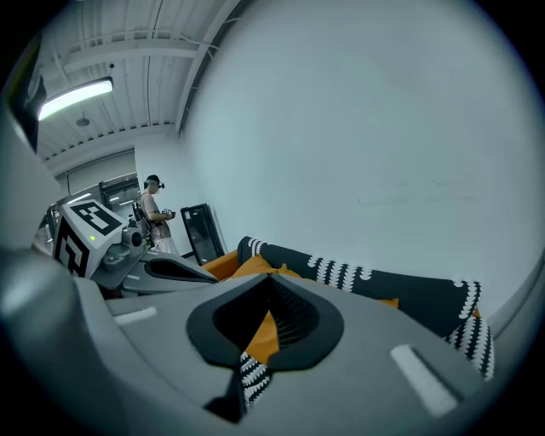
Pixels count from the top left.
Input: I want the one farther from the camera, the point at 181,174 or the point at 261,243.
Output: point at 181,174
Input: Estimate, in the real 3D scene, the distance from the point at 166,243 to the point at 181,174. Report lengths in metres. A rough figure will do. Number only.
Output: 1.51
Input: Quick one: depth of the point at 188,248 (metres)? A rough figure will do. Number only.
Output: 2.27
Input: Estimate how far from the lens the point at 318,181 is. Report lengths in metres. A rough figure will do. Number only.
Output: 0.54
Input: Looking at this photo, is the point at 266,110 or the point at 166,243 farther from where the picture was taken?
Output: point at 166,243
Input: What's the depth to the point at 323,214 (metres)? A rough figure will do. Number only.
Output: 0.56
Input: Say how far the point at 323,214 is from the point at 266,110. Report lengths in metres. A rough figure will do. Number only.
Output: 0.64
